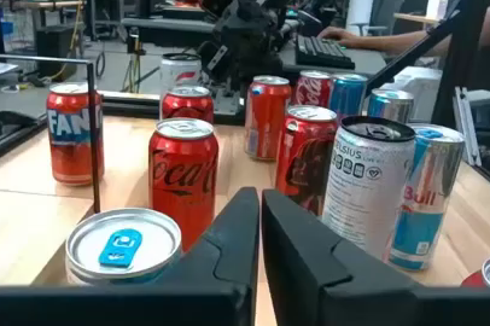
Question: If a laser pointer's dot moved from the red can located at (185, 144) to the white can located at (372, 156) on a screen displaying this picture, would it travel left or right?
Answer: right

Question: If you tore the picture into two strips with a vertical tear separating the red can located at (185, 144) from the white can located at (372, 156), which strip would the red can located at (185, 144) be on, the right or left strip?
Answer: left

